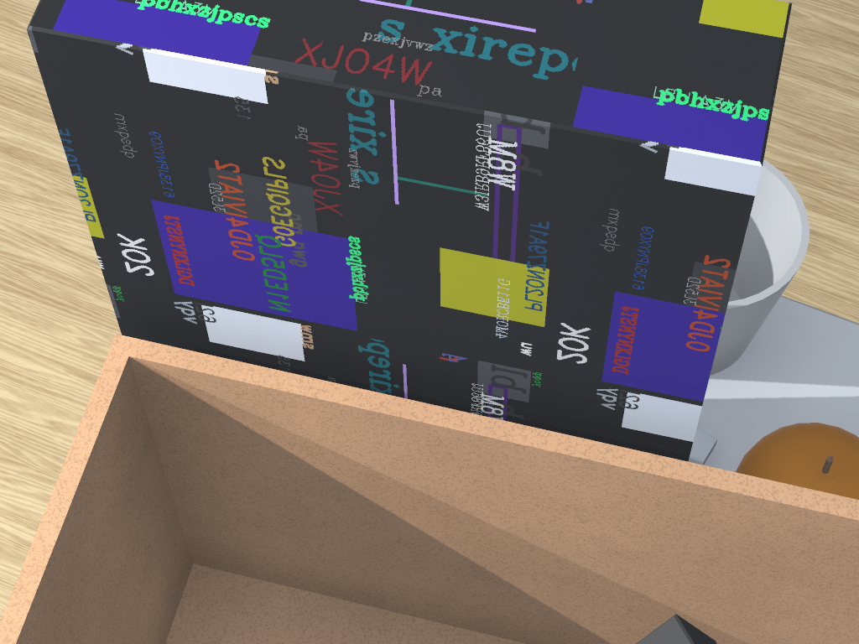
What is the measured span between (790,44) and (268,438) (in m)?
1.377

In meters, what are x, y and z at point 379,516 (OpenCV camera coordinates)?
(-0.017, 0.068, 0.635)

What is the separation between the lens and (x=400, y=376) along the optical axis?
58.4cm

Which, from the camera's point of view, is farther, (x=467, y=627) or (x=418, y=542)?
(x=467, y=627)

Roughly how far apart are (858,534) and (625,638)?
0.142 m

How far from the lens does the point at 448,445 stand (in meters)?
0.574

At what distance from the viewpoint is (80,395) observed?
1.674m

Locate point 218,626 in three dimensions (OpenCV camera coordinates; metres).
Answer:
(-0.082, 0.119, 0.708)

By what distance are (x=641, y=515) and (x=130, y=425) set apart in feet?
0.553

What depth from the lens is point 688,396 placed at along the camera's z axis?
0.550 meters

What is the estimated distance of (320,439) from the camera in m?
0.595

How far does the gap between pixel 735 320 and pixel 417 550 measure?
0.159 m

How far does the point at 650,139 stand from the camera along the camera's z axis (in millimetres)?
450

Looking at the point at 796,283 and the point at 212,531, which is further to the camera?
the point at 796,283

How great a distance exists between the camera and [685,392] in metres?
0.549

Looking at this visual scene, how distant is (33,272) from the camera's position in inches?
68.59

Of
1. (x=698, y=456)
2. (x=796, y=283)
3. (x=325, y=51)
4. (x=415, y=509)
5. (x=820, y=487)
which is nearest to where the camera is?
(x=325, y=51)
